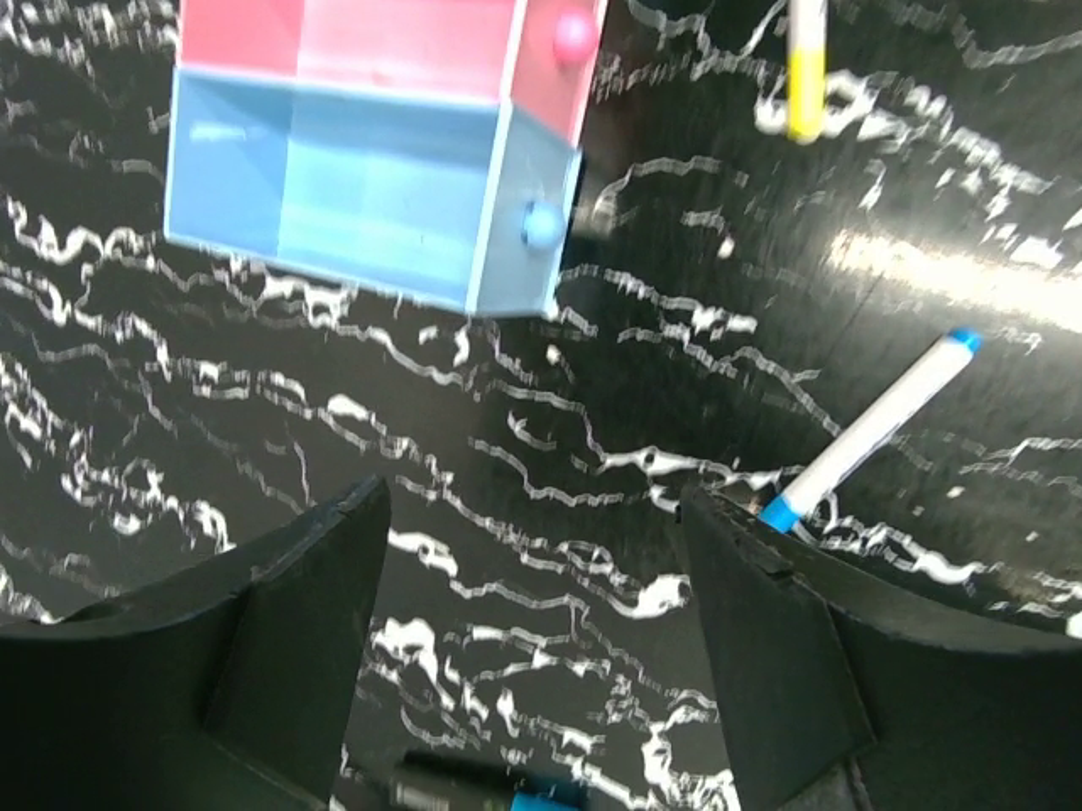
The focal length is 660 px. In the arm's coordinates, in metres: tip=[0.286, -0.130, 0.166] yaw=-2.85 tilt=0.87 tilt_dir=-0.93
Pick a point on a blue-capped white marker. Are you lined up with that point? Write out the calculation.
Blue-capped white marker: at (952, 353)
Going straight down, the gripper lands at: (671, 434)
Offset right in the image ≈ 0.107 m
Offset up in the image ≈ 0.037 m
Image right, in the arm's axes = (cos(yaw), sin(yaw)) = (cos(-2.85), sin(-2.85)) = (-0.958, -0.287)
Image up, in the arm's axes = (-sin(yaw), cos(yaw)) = (0.287, -0.958)
Move = offset right · image right + offset up · image up = 0.107 · (-0.958, -0.287) + 0.037 · (0.287, -0.958) = (-0.092, -0.066) m
Goal = tip + move = (0.286, -0.130) + (-0.092, -0.066) = (0.194, -0.196) m
Distance to move = √((-0.092)² + (-0.066)²) = 0.113 m
Lined up (within 0.02 m)? 0.113 ≥ 0.02, so no
